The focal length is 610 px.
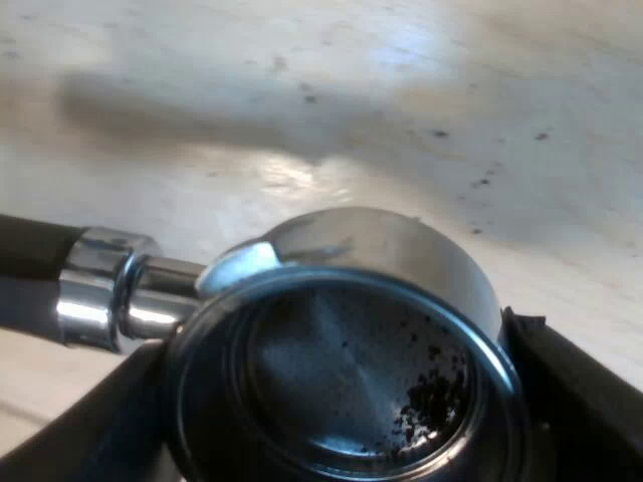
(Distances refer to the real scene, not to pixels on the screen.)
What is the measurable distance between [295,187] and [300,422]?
9.2cm

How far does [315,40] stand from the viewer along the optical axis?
0.180 m

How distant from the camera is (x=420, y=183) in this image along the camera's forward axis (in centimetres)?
19.0

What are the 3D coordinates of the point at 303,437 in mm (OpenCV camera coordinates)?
(-5, 38, 127)

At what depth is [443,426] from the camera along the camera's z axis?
0.122 m

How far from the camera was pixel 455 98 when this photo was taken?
0.178 m

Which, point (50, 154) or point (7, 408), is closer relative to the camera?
point (50, 154)

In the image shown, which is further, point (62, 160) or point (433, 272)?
point (62, 160)

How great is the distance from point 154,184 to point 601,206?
0.469ft

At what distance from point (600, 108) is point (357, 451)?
0.375ft

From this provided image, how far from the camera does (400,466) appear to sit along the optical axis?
123 millimetres

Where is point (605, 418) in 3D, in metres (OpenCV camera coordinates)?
(0.034, 0.021, 0.078)

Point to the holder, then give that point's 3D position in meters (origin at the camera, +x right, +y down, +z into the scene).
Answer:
[382,251], at (0.009, 0.000, 0.101)

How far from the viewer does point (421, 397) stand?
0.401 ft

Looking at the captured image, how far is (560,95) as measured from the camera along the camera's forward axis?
171 mm

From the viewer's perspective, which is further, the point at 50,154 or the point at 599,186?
the point at 50,154

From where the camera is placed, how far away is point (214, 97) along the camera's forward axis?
0.636 feet

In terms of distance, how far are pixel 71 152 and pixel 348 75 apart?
0.101m
